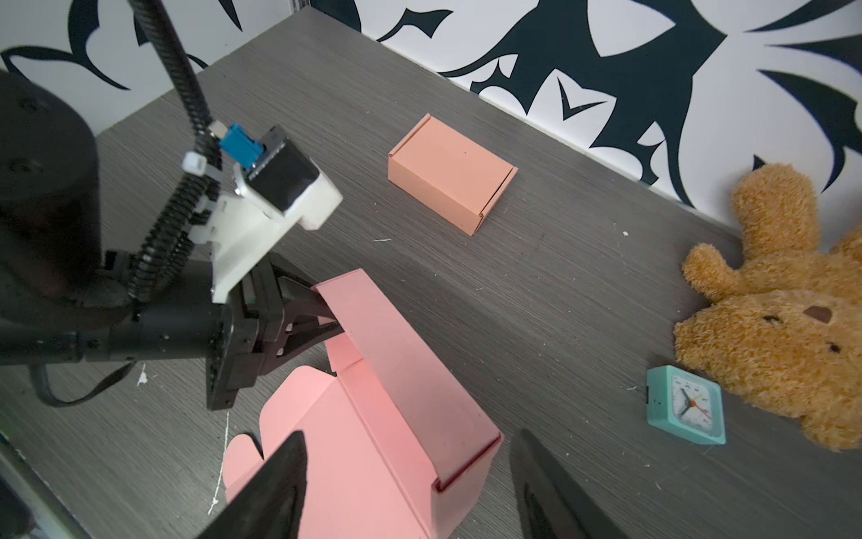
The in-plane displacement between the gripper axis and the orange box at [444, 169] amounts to 4.9 cm to the right and 2.0 cm up.
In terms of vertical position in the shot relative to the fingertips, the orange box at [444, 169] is further up.
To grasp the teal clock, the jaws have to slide right.
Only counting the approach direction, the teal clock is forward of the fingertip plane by 16.5 cm.
